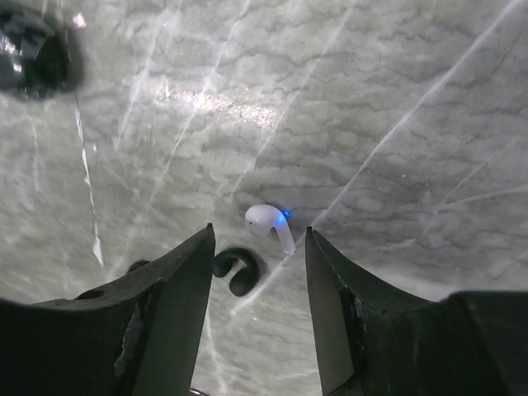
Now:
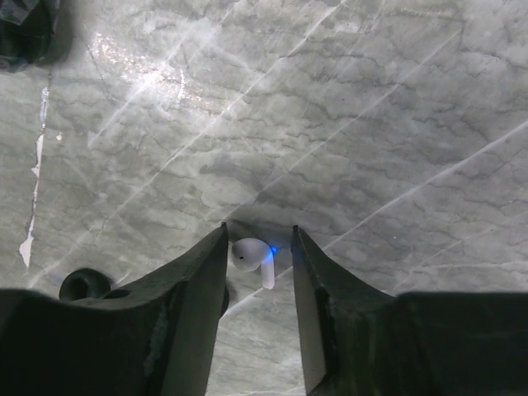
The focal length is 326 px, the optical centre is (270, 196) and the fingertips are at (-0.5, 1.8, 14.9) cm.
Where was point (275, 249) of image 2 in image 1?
[288, 213]
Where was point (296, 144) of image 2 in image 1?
[274, 101]
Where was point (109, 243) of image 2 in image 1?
[152, 234]
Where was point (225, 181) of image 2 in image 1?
[224, 153]
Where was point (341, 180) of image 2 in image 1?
[327, 125]
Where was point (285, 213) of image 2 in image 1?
[285, 173]
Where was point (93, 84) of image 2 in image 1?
[105, 95]
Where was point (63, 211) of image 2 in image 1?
[113, 211]
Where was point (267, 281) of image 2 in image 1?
[288, 247]
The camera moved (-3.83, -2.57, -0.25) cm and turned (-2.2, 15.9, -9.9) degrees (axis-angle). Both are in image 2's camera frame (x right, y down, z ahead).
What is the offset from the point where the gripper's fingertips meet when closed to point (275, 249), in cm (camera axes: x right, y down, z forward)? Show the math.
In image 1: (288, 213)
Lens distortion: small
Corrected for the turn = (288, 213) rotated by (2.2, -15.9, 9.9) degrees = (195, 196)
Disparity in x = 195 − 275 = -80 px
Pixels from centre = 195 − 270 = -75 px
Depth = (focal length × move right − pixels from centre × move ahead) ÷ disparity = (326 × (-3.83) − (-75) × (-0.25)) ÷ (-80) = (-1248.58 − 18.75) ÷ (-80) = -1267.33 ÷ (-80) = 15.8 cm
Right of the camera = (x − centre x) × depth ÷ focal length = (275 − 270) × 15.8 ÷ 326 = 0.2 cm
Down from the camera = (y − centre y) × depth ÷ focal length = (249 − 196) × 15.8 ÷ 326 = 2.6 cm
From the fingertips = (right, down, depth) − fingertips = (0.2, 2.6, 15.8) − (-0.5, 1.8, 14.9) = (0.7, 0.8, 0.9) cm
Between the fingers? maybe
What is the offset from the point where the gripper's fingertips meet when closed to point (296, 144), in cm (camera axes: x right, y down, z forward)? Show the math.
In image 1: (274, 101)
Lens distortion: small
Corrected for the turn = (274, 101) rotated by (2.2, -15.9, 9.9) degrees = (200, 78)
Disparity in x = 200 − 296 = -96 px
Pixels from centre = 200 − 270 = -70 px
Depth = (focal length × move right − pixels from centre × move ahead) ÷ disparity = (326 × (-3.83) − (-70) × (-0.25)) ÷ (-96) = (-1248.58 − 17.5) ÷ (-96) = -1266.08 ÷ (-96) = 13.2 cm
Right of the camera = (x − centre x) × depth ÷ focal length = (296 − 270) × 13.2 ÷ 326 = 1.1 cm
Down from the camera = (y − centre y) × depth ÷ focal length = (144 − 196) × 13.2 ÷ 326 = -2.1 cm
From the fingertips = (right, down, depth) − fingertips = (1.1, -2.1, 13.2) − (-0.5, 1.8, 14.9) = (1.6, -3.9, -1.7) cm
Between the fingers? no
